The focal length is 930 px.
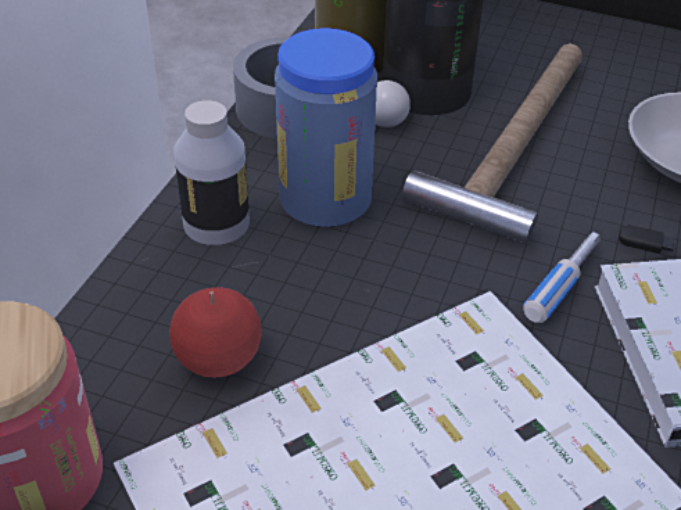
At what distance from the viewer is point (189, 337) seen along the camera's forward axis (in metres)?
0.612

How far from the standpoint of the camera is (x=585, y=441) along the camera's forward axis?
0.610 metres

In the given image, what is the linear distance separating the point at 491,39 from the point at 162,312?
1.611 ft

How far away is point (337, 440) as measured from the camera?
2.001 feet

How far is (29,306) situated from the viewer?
527 mm

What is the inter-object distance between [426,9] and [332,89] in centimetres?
18.4

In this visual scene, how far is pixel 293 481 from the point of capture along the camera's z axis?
0.588 m

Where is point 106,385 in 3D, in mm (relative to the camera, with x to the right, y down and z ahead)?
(-157, 88, 641)

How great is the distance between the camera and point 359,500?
1.897ft

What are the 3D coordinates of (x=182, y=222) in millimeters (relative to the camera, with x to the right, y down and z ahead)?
(-127, -27, 760)

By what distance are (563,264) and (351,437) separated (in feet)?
0.716

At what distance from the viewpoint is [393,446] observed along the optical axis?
60.6 cm

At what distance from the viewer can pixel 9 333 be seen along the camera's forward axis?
513 mm
